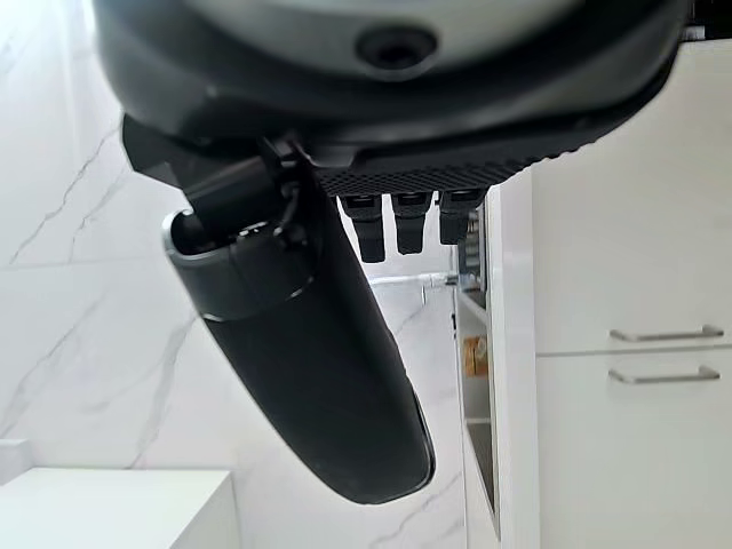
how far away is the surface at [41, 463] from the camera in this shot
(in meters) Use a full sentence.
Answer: The depth of the surface at [41, 463] is 1.160 m.
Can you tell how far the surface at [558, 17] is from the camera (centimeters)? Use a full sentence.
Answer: The distance between the lens and the surface at [558, 17] is 3.9 cm.
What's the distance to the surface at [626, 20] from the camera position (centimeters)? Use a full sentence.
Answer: The estimated depth of the surface at [626, 20] from the camera is 4.2 cm.
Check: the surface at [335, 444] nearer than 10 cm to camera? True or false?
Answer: true
